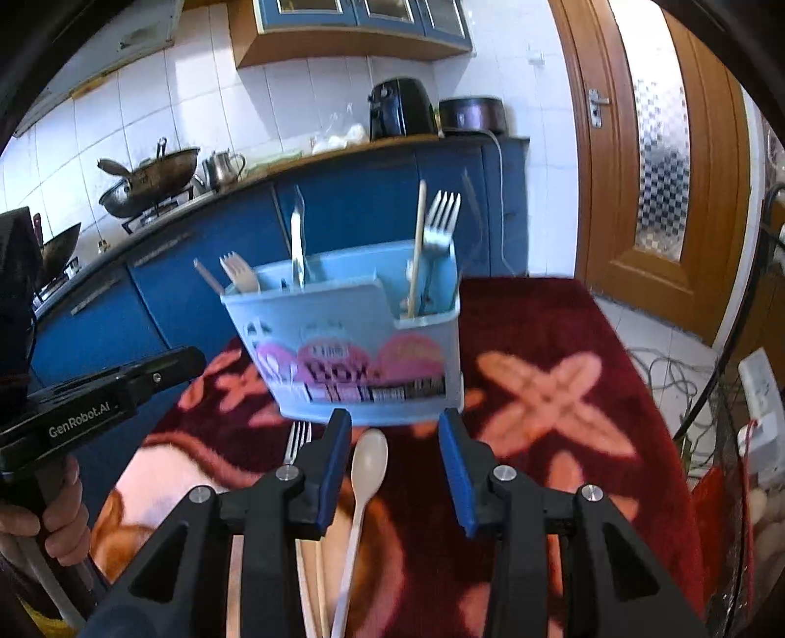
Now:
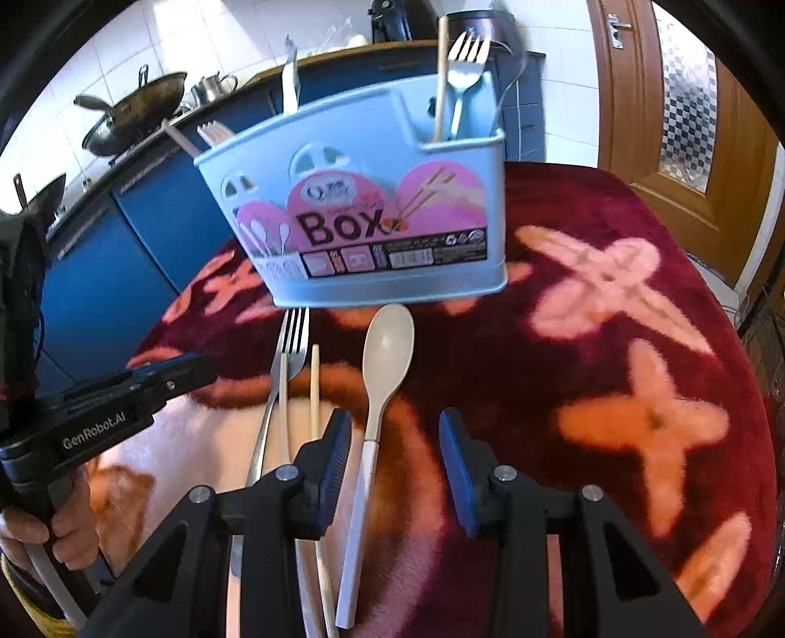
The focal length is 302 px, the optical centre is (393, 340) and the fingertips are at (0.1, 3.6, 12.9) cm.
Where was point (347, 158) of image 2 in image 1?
[343, 328]
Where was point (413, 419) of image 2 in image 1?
[386, 514]
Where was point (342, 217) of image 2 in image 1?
[338, 365]
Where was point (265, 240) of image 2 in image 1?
[277, 370]
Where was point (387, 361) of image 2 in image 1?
[369, 470]
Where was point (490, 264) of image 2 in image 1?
[447, 399]
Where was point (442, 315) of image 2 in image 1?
[410, 438]
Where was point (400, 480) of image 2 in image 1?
[375, 551]
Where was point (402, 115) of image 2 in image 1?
[383, 303]
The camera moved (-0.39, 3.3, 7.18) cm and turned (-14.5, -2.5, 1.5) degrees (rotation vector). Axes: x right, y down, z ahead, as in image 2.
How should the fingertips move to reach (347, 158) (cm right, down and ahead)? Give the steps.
In image 1: (343, 328)
Lens distortion: too large to triangulate
Estimated depth ≈ 13.3 cm
Right of the camera ≈ -2.4 cm
Down from the camera ≈ -9.4 cm
Offset = (right, down, depth) − fingertips = (-2.4, -9.4, 13.3) − (0.1, 3.6, 12.9) = (-2.5, -13.0, 0.4) cm
Between the fingers? no
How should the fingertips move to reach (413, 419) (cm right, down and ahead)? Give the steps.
In image 1: (386, 514)
Lens distortion: too large to triangulate
Estimated depth ≈ 14.2 cm
Right of the camera = (x − centre x) × depth / focal length = (413 − 393) × 14.2 / 302 = 0.9 cm
Down from the camera = (y − centre y) × depth / focal length = (419 − 340) × 14.2 / 302 = 3.7 cm
Offset = (right, down, depth) − fingertips = (0.9, 3.7, 14.2) − (0.1, 3.6, 12.9) = (0.8, 0.1, 1.3) cm
Between the fingers? maybe
